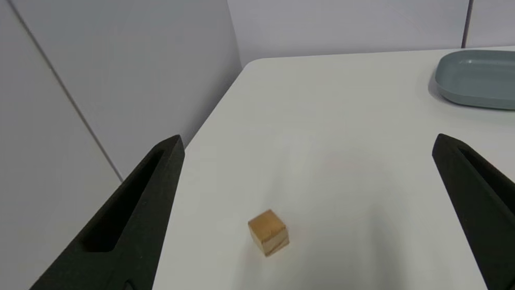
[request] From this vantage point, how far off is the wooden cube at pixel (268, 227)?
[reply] The camera is separated from the wooden cube at pixel (268, 227) by 28.6 cm.
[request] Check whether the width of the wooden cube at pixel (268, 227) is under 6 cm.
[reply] Yes
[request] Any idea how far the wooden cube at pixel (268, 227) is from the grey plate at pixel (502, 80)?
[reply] The real-world distance between the wooden cube at pixel (268, 227) and the grey plate at pixel (502, 80) is approximately 38.1 cm.
